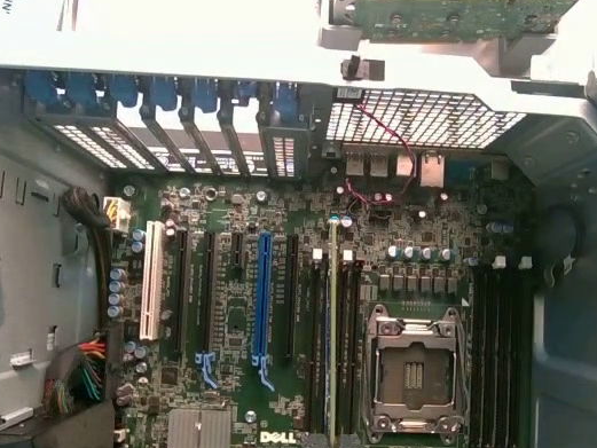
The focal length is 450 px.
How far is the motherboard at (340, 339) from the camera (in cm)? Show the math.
Real span: about 30.9 cm
Opposite edges: (124, 348), (529, 333)
Apparent span = sqrt((529 - 124)^2 + (348 - 333)^2) = 405 px
Depth = focal length * real span / apparent span = 450 * 30.9 / 405 = 34.3 cm
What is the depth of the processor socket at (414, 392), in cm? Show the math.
Real span: about 8.4 cm
Opposite edges: (413, 432), (416, 320)
Apparent span = sqrt((416 - 413)^2 + (432 - 320)^2) = 112 px
Depth = focal length * real span / apparent span = 450 * 8.4 / 112 = 33.8 cm
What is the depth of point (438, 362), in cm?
34.4
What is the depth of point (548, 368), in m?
0.329
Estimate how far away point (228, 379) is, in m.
0.340
